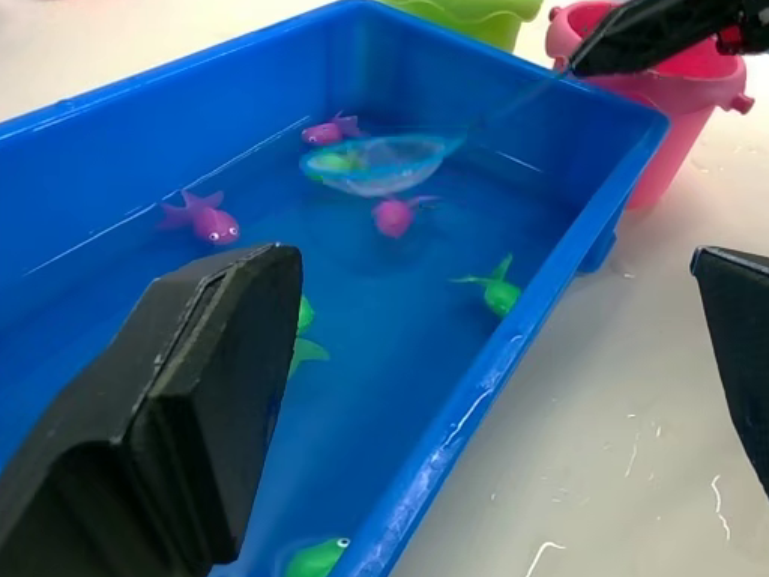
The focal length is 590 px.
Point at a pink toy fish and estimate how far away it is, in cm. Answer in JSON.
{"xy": [215, 227], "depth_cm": 25.9}
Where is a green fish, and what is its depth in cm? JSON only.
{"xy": [494, 296], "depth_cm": 26.0}
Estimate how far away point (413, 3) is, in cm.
32.6
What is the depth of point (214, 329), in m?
0.06
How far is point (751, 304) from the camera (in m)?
0.08
